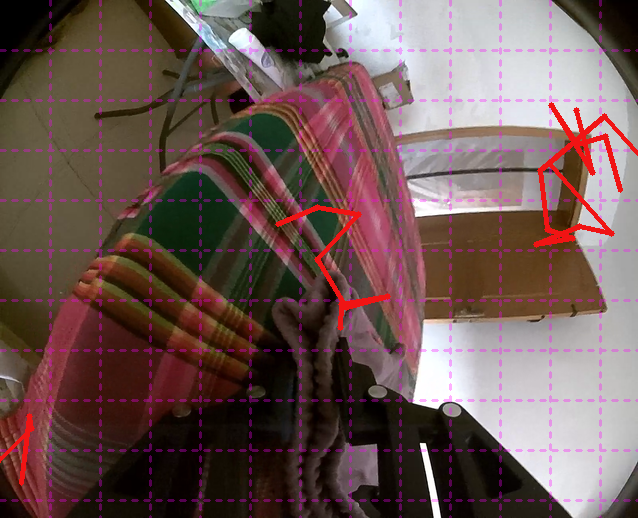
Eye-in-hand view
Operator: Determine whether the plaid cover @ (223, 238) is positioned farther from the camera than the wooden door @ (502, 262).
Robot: No.
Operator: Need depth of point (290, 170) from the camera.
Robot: 14.3 cm.
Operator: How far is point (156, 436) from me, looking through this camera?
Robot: 5.2 cm.
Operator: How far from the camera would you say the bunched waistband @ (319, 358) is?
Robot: 10.5 cm.
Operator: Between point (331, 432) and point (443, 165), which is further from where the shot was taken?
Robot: Point (443, 165).
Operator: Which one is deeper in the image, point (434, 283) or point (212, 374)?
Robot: Point (434, 283).
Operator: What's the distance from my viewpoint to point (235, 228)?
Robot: 10.6 cm.
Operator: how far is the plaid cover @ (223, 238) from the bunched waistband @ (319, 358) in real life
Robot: 6.8 cm.
